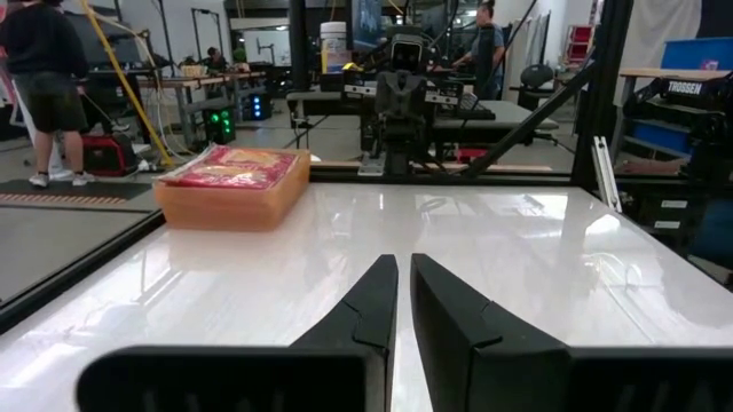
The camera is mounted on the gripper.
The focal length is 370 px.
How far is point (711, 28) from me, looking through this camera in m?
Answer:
Roughly 3.09m
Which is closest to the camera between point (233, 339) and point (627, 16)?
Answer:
Point (233, 339)
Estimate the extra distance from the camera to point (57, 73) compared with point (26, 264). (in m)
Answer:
Roughly 1.10m
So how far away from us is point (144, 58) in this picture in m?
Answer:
Roughly 3.91m
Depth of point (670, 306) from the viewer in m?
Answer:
Roughly 0.38m
